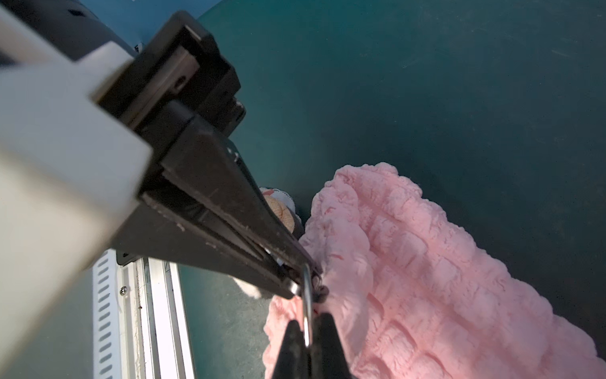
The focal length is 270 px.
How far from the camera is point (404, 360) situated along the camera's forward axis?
161mm

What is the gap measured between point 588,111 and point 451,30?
0.151 metres

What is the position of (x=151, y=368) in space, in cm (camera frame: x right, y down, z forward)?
(-16.5, 18.1, 28.9)

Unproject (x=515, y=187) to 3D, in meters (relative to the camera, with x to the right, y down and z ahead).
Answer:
(0.182, -0.002, 0.237)

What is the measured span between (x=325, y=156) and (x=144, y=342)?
0.286 m

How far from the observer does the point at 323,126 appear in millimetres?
324

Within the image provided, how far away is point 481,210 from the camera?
23.9 centimetres

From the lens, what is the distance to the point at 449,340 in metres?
0.157

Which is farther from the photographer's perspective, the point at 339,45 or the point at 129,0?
the point at 129,0

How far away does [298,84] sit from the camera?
0.360 metres

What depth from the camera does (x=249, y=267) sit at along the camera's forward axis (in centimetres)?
11.9

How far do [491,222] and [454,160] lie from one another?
0.061 meters

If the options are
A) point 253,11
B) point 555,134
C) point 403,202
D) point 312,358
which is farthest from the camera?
point 253,11

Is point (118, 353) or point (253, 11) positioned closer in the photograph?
point (118, 353)

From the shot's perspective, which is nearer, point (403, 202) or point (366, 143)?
point (403, 202)

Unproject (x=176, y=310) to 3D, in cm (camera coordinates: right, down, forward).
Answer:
(-14.6, 12.8, 30.4)

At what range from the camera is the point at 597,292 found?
0.649 feet

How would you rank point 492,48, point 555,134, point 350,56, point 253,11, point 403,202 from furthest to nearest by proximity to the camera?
point 253,11 > point 350,56 > point 492,48 > point 555,134 > point 403,202

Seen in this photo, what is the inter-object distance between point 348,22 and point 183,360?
0.435 metres

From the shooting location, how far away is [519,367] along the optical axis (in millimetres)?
146

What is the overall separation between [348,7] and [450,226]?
331mm

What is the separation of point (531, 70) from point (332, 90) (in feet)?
0.653

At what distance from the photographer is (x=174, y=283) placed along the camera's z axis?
1.035 feet
